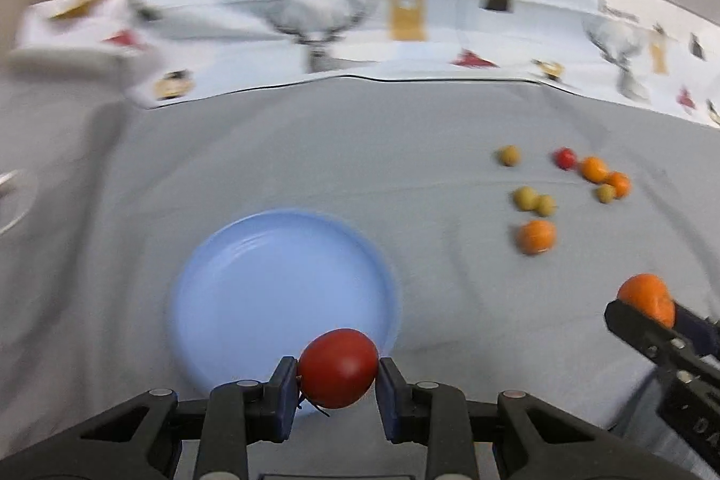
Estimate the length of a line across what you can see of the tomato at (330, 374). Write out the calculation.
Actual span ~ 3.2 cm
Edges: (307, 398), (368, 337)
Apparent span = sqrt((368 - 307)**2 + (398 - 337)**2) = 86 px
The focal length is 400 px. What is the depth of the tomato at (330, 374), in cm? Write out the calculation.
Depth = focal length * actual span / apparent span = 400 * 3.2 / 86 = 14.9 cm
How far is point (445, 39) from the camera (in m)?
0.589
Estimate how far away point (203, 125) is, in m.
0.483
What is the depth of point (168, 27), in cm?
49.9
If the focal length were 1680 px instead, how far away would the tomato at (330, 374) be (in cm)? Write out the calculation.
Depth = focal length * actual span / apparent span = 1680 * 3.2 / 86 = 62.5 cm
